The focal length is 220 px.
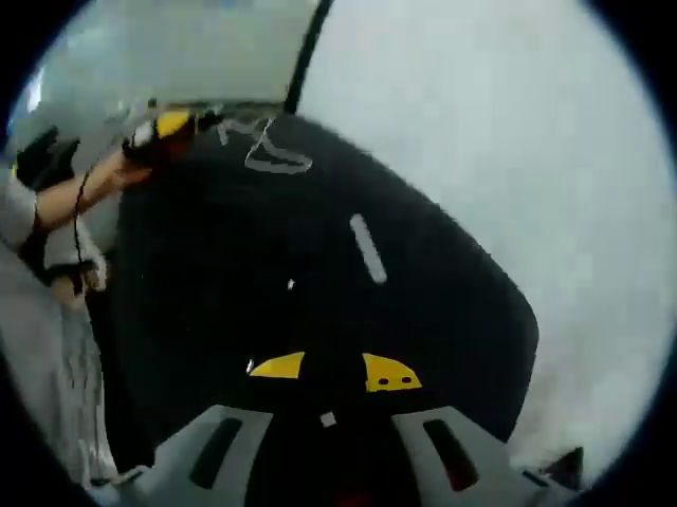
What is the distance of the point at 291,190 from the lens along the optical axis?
353 millimetres

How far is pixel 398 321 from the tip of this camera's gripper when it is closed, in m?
0.141

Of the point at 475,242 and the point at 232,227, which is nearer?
the point at 232,227

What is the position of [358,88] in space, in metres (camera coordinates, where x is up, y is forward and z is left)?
(0.604, 0.651, -0.079)

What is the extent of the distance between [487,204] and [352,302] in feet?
1.521

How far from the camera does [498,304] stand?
362 mm

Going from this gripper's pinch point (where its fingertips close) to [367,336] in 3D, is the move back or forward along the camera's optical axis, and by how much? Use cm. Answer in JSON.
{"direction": "forward", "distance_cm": 9.7}

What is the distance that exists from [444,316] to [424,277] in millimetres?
70

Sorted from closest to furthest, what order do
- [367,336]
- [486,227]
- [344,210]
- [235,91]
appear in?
1. [367,336]
2. [344,210]
3. [486,227]
4. [235,91]

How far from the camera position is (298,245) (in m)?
0.278

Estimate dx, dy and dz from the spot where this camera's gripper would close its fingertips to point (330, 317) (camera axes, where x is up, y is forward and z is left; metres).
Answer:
(-0.011, 0.098, 0.017)

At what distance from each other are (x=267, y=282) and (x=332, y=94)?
0.859m

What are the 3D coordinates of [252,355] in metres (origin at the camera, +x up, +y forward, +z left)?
(-0.089, 0.170, 0.073)

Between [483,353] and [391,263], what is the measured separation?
0.209m

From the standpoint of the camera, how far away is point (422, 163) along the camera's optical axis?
1.905 ft

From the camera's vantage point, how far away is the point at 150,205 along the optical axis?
0.738 ft

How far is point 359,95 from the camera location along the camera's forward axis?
0.660 m

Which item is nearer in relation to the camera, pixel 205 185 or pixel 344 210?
pixel 205 185

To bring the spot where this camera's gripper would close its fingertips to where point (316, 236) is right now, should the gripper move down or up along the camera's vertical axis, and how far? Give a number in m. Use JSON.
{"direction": "up", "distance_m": 0.079}

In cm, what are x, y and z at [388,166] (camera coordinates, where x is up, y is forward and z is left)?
(26.8, 63.9, -16.1)

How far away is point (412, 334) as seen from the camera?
247 millimetres

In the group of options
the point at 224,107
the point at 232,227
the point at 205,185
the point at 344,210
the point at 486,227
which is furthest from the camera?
the point at 224,107

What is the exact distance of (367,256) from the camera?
308 millimetres

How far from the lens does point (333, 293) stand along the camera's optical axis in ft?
0.813

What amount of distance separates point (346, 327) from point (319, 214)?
0.587 feet

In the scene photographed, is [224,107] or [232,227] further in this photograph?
[224,107]

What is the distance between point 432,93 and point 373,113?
0.225 metres
